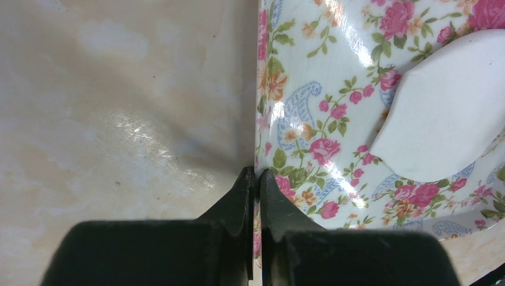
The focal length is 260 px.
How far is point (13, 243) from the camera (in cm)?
13.6
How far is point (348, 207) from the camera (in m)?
0.181
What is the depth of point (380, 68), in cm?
13.4
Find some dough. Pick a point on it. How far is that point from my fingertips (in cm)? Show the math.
Where the fingertips would meet: at (256, 176), depth ≈ 14.9 cm
Dough: at (442, 126), depth ≈ 15.8 cm
Forward = object depth - fingertip depth = 15.8 - 14.9 = 0.9 cm
Right of the fingertips ≈ 11.6 cm
Down from the fingertips ≈ -3.0 cm
Distance = √(forward² + right² + down²) = √(0.9² + 11.6² + (-3.0)²) = 12.0 cm
